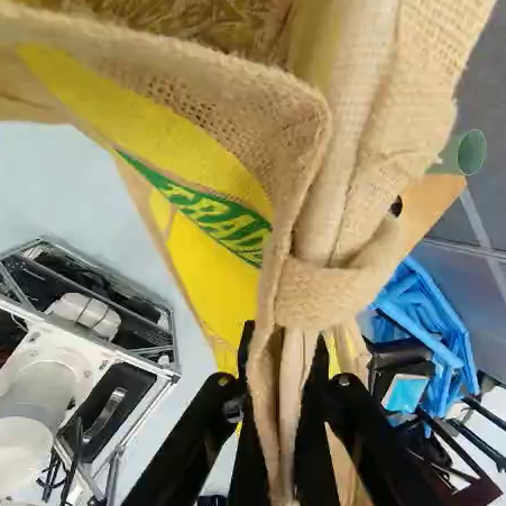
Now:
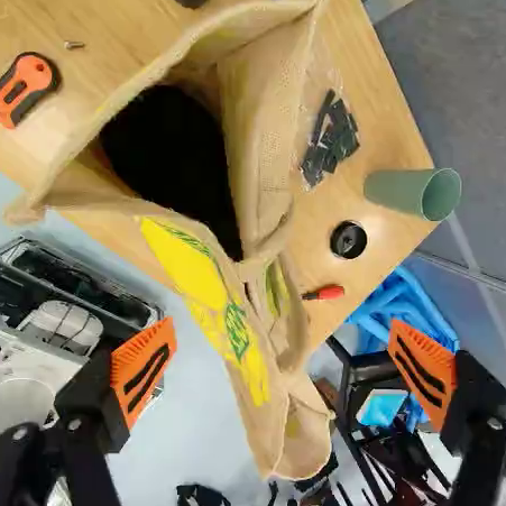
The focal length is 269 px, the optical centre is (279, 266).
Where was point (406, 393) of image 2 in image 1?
[427, 379]
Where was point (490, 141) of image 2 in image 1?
[501, 116]
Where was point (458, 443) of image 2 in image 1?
on the gripper
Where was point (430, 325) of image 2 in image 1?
[440, 318]
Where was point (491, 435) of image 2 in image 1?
on the gripper
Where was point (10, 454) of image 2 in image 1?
on the gripper
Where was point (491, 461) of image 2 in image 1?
on the gripper
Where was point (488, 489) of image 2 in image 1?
on the gripper
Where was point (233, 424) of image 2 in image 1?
hidden
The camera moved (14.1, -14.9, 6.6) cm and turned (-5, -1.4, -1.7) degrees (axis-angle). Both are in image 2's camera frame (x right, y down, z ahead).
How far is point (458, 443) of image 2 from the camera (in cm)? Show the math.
In image 1: it moves with the camera, so can't triangulate
Depth ≈ 11.0 cm
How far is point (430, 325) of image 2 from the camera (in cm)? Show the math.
In image 1: (440, 318)
Lens distortion: small
Corrected for the turn = (440, 318) rotated by (5, 1.4, 1.7) degrees = (445, 299)
Disparity in y = 299 - 325 = -26 px
Pixels from centre = 299 - 266 = 33 px
Depth = (focal length * move down - pixels from centre * move ahead) / disparity = (269 * (-14.9) - 33 * 6.6) / (-26) = (-4008.1 - 217.8) / (-26) = -4225.9 / (-26) = 162.5 cm
